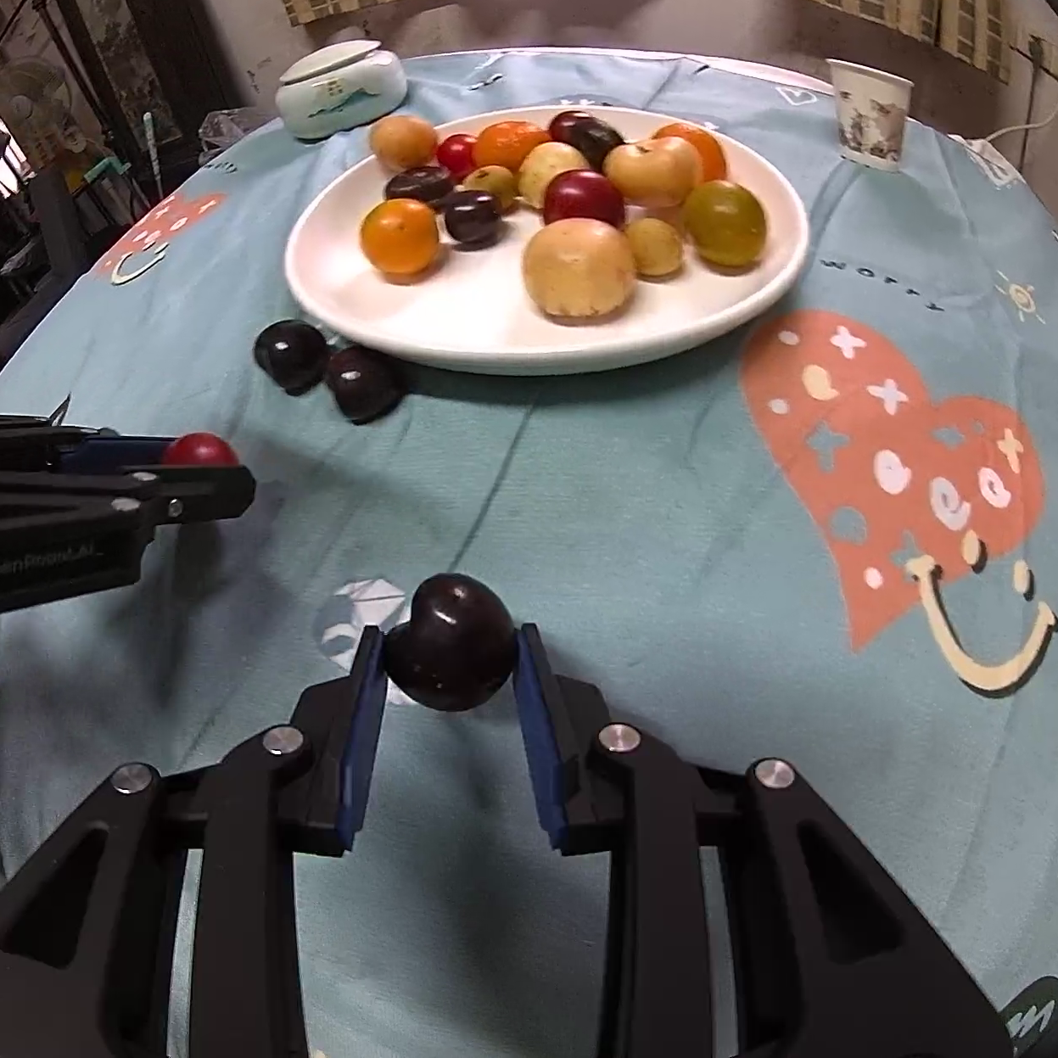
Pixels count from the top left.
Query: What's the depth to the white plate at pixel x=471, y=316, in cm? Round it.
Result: Approximately 21 cm.
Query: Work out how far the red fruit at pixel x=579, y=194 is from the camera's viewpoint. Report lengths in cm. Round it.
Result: Approximately 19 cm.
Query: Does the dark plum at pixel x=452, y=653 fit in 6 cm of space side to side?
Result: Yes.
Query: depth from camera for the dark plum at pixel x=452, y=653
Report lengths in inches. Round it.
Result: Approximately 4 in.
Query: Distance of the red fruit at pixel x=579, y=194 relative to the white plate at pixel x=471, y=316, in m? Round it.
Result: Approximately 0.07 m.
